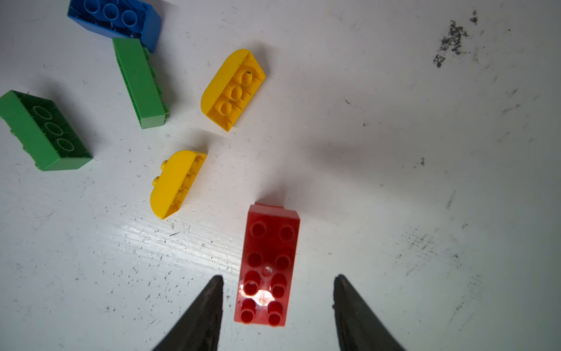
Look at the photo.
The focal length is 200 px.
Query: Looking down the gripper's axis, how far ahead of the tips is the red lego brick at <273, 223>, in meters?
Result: ~0.030 m
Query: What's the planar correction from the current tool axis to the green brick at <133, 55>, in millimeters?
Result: 125 mm left and 97 mm up
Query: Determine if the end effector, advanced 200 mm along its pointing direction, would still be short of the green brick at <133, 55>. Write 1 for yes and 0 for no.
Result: 0
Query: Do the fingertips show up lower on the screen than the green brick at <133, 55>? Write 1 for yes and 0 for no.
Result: 1
